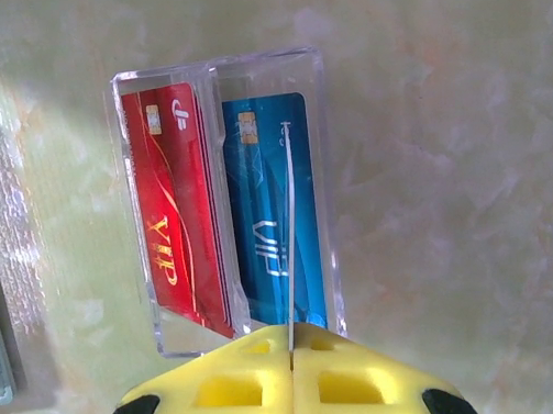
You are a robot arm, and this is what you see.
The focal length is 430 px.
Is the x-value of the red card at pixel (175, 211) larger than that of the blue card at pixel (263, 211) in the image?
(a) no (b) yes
(a) no
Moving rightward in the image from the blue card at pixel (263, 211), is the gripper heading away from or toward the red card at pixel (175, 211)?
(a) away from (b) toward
(a) away from
